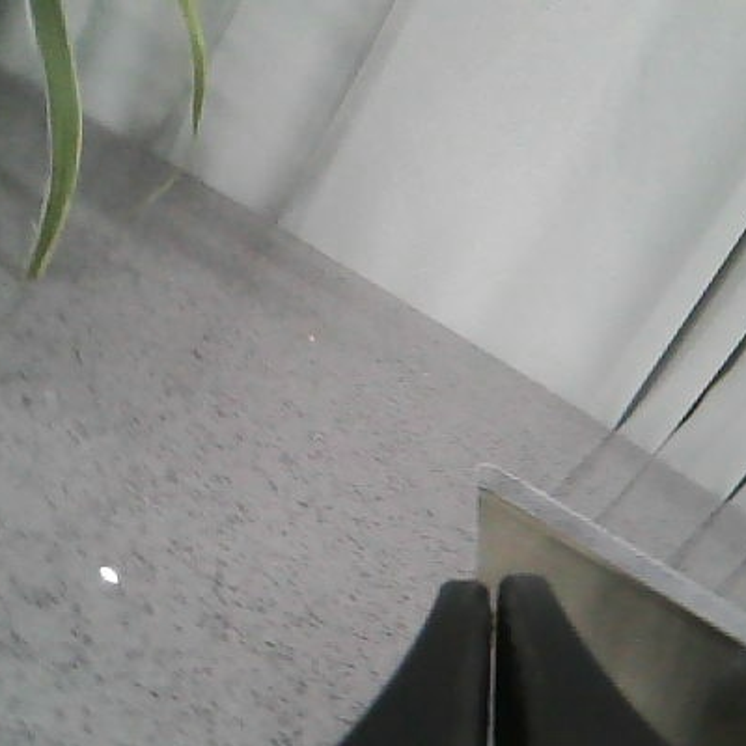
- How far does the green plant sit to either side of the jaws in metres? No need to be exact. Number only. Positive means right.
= -0.16
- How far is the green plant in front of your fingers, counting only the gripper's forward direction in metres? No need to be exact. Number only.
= 0.27
